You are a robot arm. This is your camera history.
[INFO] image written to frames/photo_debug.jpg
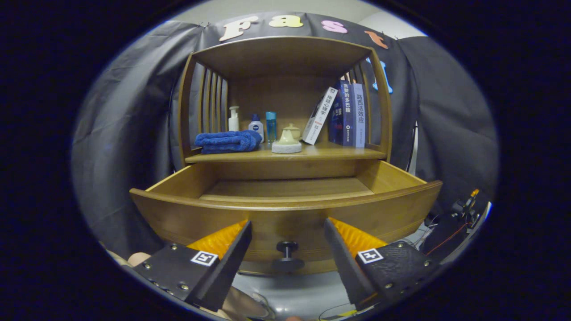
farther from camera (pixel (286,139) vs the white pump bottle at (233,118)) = white pump bottle at (233,118)
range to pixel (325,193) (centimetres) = 38.0
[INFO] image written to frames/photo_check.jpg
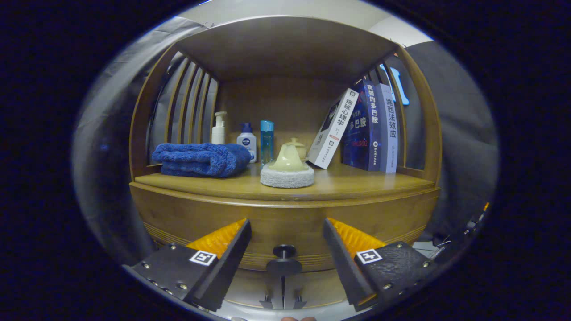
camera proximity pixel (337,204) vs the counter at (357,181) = pixel (337,204)
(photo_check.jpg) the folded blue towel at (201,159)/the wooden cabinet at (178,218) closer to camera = wooden cabinet
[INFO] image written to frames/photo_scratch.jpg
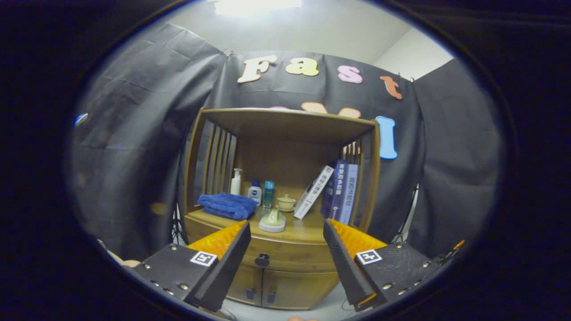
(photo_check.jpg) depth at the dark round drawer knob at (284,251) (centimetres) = 13.7
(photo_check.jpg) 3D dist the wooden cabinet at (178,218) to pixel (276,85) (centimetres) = 54.6
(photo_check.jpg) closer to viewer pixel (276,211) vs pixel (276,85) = pixel (276,211)
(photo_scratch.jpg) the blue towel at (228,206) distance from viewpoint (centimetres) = 41.6
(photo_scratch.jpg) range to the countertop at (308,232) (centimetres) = 40.1
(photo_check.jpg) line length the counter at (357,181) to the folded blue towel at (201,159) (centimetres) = 25.4
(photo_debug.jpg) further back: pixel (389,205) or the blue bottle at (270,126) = blue bottle at (270,126)
